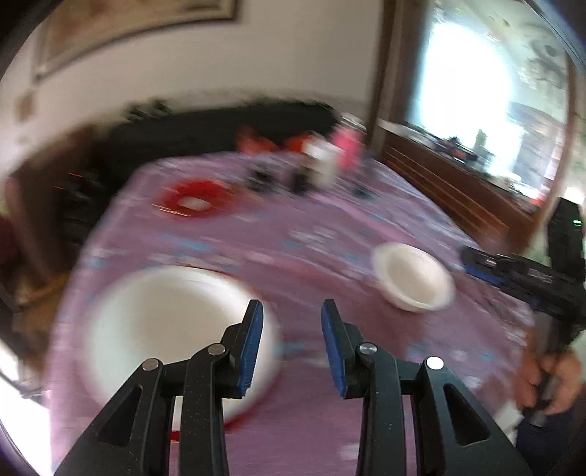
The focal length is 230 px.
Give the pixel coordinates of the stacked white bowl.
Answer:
[171,329]

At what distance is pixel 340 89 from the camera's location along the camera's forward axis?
1.57m

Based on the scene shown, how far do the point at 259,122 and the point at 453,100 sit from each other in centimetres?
138.4

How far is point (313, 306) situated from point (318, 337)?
0.05 metres

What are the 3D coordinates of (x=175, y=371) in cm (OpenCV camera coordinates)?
(-4.4, 4.7, 6.7)

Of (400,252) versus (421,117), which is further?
(421,117)

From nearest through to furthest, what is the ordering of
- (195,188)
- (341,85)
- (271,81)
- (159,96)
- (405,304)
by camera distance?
(405,304) → (195,188) → (159,96) → (271,81) → (341,85)

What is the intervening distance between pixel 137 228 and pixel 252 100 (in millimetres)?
1541

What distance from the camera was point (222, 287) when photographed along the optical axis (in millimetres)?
200

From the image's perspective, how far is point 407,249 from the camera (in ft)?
1.14

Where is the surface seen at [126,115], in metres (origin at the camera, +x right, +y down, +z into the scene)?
(-1.228, -0.970, 1.103)

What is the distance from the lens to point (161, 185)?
0.52 meters

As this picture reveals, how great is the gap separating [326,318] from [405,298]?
20.6 centimetres

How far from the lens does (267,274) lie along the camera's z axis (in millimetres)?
332

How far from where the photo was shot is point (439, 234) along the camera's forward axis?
479mm

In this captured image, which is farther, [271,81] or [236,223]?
[271,81]

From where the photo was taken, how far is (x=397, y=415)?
0.04 m

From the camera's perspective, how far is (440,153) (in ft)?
3.29
